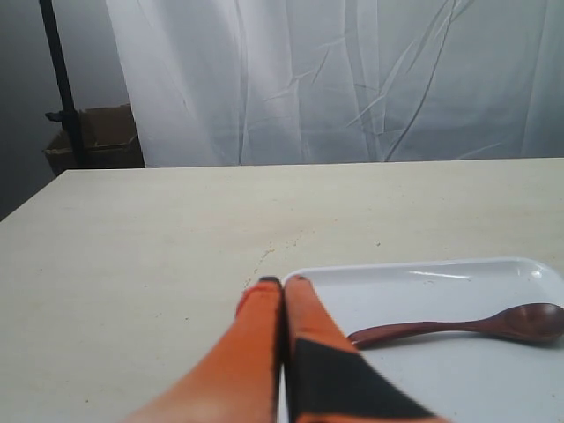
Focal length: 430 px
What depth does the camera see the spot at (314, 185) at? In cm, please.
approximately 65.4 centimeters
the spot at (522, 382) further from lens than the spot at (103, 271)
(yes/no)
no
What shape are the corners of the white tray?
Rounded
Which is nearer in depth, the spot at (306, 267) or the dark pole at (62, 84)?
the spot at (306, 267)
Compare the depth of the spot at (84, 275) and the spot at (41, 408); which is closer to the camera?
the spot at (41, 408)
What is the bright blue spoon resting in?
The spoon is reddish-brown, not blue, and it is resting in a white tray.
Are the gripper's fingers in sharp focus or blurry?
Blurry
